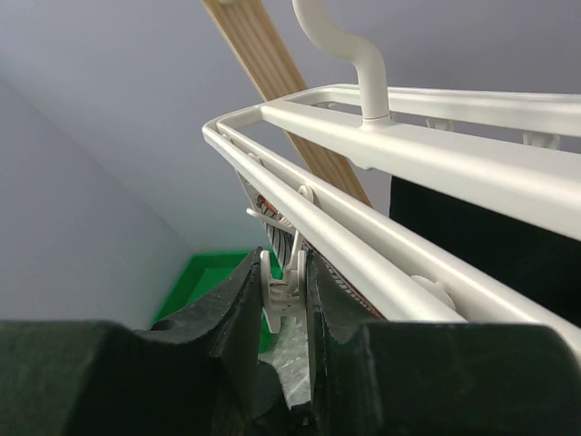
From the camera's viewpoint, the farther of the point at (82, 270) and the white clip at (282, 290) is the point at (82, 270).
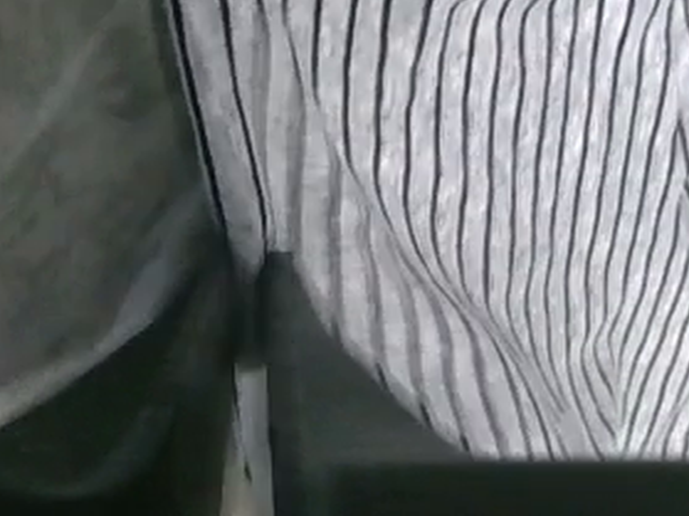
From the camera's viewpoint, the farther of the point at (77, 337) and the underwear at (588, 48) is the underwear at (588, 48).
